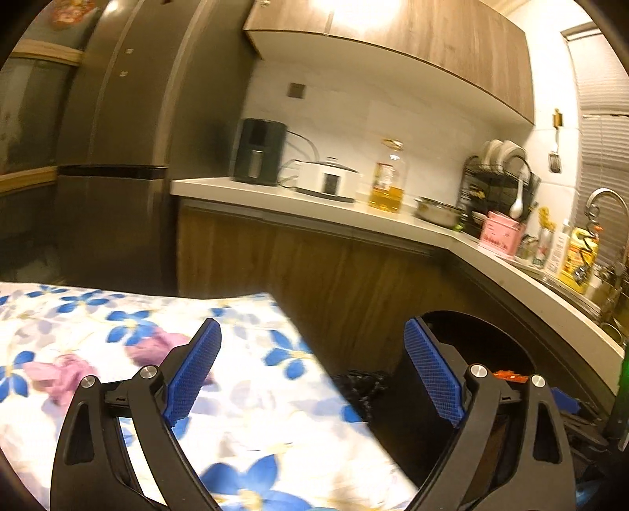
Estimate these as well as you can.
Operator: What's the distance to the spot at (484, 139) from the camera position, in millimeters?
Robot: Around 1110 mm.
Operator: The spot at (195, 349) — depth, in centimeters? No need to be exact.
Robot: Depth: 8 cm.
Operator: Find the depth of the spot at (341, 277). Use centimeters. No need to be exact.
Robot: It's about 82 cm away.
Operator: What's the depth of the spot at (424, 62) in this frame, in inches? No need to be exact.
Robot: Somewhere near 28 in.
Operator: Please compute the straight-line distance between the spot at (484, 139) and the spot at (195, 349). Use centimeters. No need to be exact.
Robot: Close to 171 cm.
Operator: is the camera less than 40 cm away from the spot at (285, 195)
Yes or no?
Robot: No.
